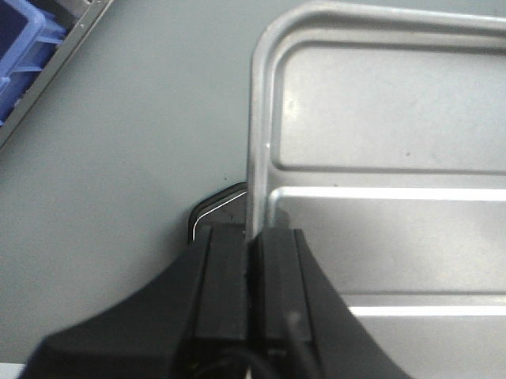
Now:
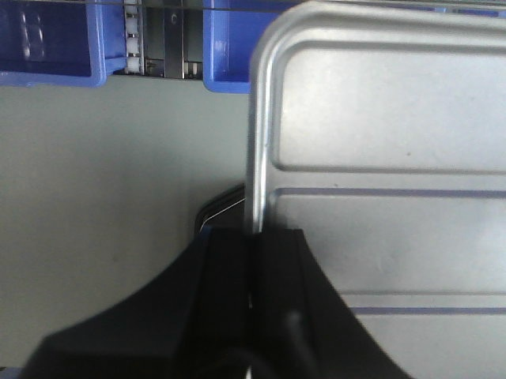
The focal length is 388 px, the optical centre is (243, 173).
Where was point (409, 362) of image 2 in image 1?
[403, 357]
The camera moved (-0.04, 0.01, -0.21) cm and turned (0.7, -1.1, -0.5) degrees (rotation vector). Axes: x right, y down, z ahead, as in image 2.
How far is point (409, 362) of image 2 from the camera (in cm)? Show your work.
In image 1: (403, 357)
Lens distortion: small
Without the rotation = (403, 357) rotated by (-0.7, 1.1, 0.5) degrees = (411, 366)
Shift in y = 366 - 362 = 4 px, too small to triangulate
Depth ≈ 15.1 cm
